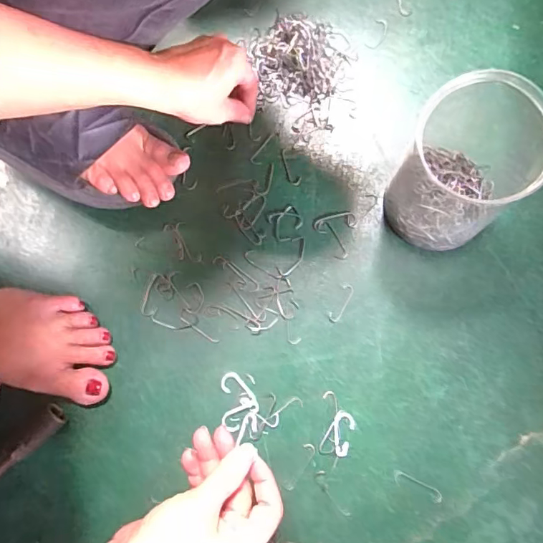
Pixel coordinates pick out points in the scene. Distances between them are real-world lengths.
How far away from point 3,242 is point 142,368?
0.629 ft

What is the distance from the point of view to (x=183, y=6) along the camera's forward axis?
343 millimetres

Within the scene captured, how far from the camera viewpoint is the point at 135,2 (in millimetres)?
325

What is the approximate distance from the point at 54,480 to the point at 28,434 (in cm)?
4.8

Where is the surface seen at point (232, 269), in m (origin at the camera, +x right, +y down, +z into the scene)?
(-0.038, -0.002, 0.459)

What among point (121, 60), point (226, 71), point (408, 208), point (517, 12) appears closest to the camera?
point (121, 60)

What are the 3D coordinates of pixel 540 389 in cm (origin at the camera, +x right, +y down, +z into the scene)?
(24.1, 10.5, 42.6)

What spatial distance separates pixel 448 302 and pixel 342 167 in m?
0.167

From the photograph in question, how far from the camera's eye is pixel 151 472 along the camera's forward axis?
1.340ft

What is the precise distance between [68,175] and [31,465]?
0.260m

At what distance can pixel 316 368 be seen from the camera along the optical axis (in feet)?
1.424

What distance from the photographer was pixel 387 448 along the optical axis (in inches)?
16.37

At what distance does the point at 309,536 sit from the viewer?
0.403m

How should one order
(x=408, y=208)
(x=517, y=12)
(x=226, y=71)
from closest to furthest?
(x=226, y=71) < (x=408, y=208) < (x=517, y=12)

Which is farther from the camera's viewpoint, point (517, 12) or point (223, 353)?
point (517, 12)

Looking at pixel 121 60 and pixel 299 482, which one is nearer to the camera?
pixel 121 60

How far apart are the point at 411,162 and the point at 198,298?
235 millimetres

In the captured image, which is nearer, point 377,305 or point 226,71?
point 226,71

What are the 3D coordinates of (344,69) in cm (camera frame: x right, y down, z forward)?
(7.8, -21.7, 51.1)

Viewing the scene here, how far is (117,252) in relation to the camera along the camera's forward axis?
46.7 cm

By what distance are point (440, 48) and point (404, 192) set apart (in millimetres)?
195

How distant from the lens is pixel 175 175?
0.465 m

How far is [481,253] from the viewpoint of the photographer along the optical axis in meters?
0.453
